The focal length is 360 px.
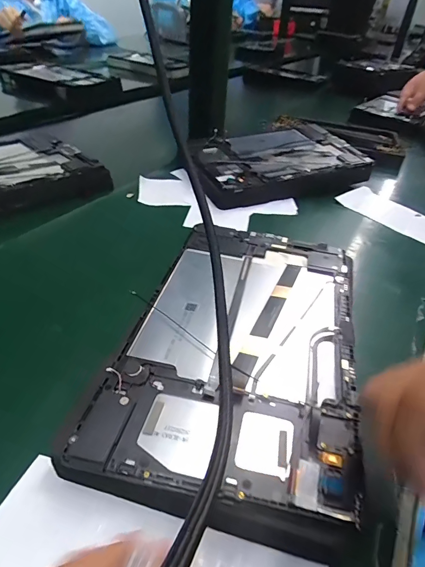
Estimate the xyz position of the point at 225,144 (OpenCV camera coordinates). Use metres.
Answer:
(0.020, -0.197, 0.513)

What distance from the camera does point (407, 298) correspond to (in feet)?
1.088

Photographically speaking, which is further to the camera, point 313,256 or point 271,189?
point 271,189

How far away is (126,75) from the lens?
109.4 cm

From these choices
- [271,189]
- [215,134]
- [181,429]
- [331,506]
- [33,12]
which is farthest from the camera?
[33,12]

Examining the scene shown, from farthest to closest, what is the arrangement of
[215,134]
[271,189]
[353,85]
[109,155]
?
[353,85], [109,155], [215,134], [271,189]

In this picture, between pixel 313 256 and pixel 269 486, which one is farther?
pixel 313 256

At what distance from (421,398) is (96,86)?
88.2cm

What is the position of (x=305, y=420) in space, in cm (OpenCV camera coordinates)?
(5.3, 7.7, 19.7)

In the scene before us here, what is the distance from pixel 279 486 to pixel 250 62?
1.782 meters

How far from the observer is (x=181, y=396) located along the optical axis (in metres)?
0.209

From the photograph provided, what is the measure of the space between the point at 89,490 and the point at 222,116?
511 mm

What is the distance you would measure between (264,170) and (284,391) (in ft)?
1.100

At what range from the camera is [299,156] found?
1.662 ft

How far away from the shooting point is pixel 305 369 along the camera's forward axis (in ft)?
0.743

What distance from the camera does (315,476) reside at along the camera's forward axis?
173 millimetres

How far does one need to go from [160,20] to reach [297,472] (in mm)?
1848

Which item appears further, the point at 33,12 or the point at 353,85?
the point at 33,12

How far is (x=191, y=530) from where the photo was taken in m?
0.085

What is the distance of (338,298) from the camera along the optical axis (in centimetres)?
27.9

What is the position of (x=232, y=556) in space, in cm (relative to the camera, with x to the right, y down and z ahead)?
(1.0, 13.0, 16.7)

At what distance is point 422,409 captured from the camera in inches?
5.31

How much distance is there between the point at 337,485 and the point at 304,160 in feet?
1.433
